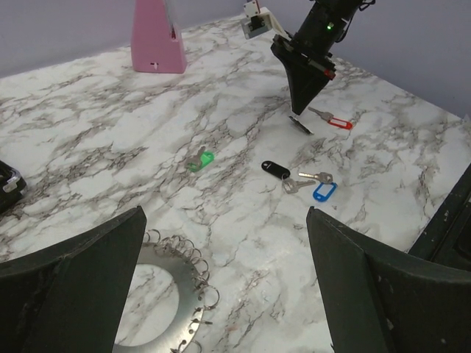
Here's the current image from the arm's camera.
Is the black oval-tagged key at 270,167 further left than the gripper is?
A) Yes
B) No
B)

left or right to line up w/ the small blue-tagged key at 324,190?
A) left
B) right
B)

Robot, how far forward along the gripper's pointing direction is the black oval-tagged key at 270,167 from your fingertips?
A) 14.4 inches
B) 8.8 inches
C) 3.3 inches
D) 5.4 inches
B)

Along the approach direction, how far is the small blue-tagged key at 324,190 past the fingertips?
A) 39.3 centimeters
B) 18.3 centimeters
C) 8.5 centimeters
B)

